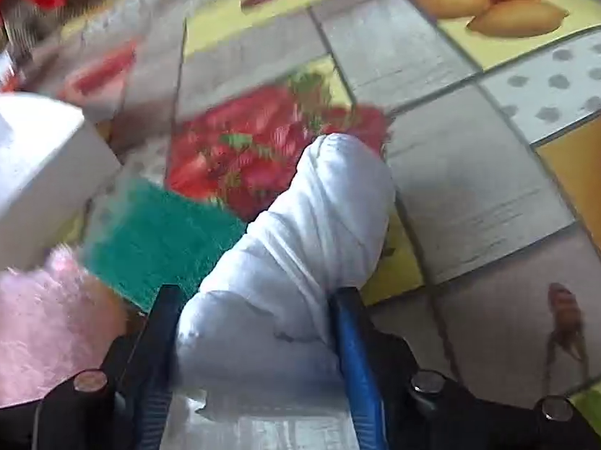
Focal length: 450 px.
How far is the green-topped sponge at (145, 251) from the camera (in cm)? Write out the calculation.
Actual size ≈ 4.3 cm
Opposite edges: (114, 290), (188, 199)
Size in the image = √((188 - 114)² + (290 - 199)²) = 117 px
Distance = focal length · actual size / size in the image = 450 · 4.3 / 117 = 16.5 cm
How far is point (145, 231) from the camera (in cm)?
16.0
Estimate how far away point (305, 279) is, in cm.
11.0
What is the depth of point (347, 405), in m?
0.099
